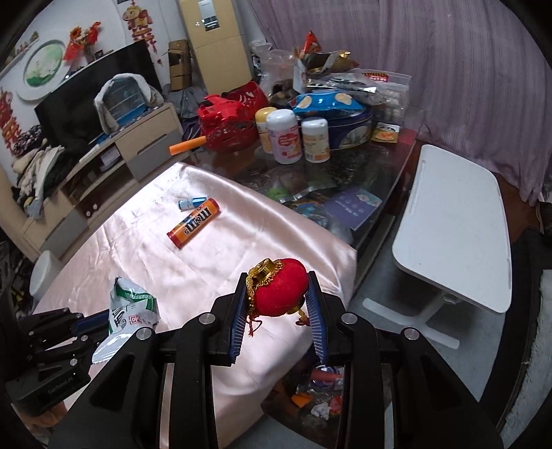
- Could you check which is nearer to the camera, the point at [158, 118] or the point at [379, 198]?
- The point at [379, 198], it seems.
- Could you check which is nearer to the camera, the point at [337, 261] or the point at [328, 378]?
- The point at [337, 261], it seems.
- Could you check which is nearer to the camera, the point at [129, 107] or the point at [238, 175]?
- The point at [238, 175], it seems.
